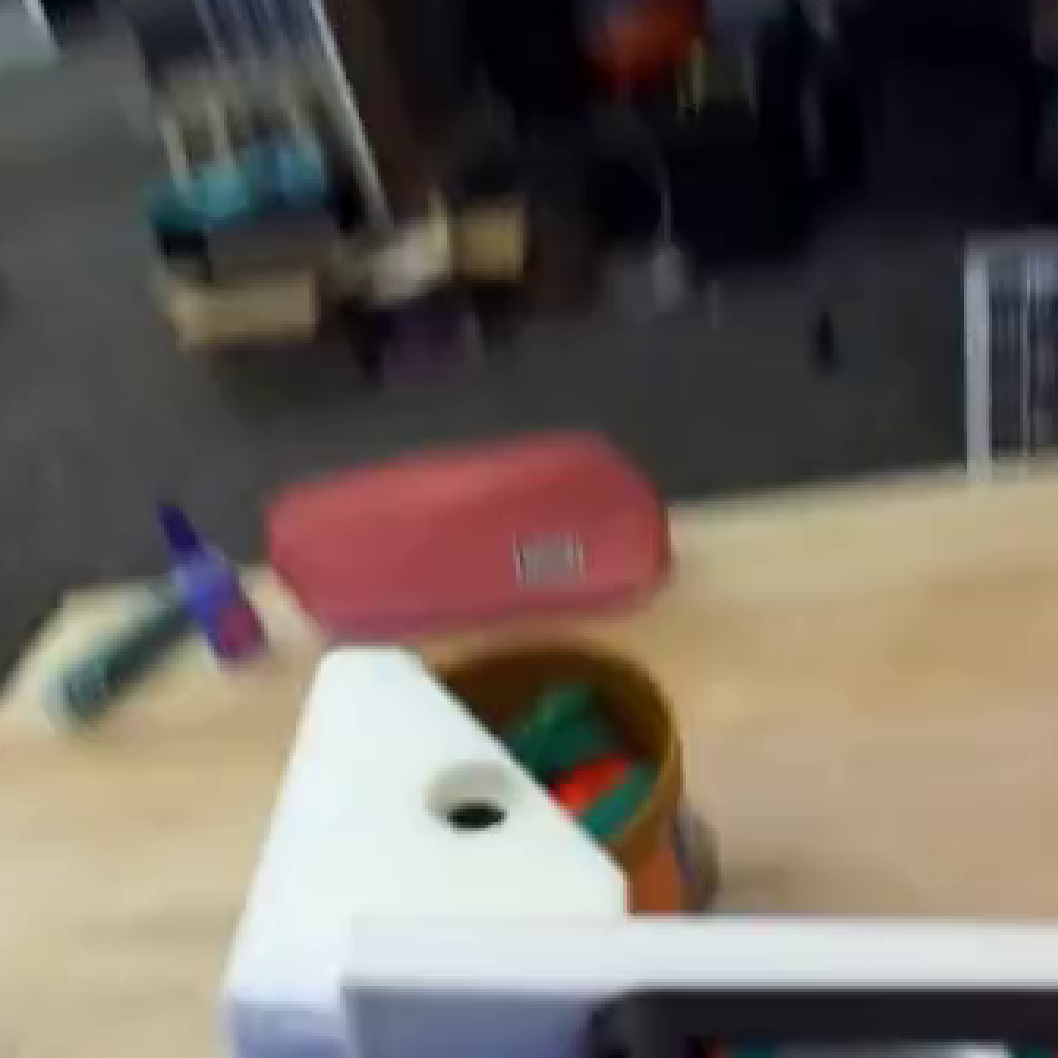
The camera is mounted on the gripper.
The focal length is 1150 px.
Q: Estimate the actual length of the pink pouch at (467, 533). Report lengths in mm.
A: It's 233 mm long.
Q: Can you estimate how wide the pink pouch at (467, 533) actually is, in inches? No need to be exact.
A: About 4 in, judging by the image.
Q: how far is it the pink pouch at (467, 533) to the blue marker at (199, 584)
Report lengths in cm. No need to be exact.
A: That's roughly 17 cm.
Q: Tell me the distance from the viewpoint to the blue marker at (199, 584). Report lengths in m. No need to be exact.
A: Estimated at 0.68 m.
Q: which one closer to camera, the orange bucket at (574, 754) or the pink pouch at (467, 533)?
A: The orange bucket, it seems.
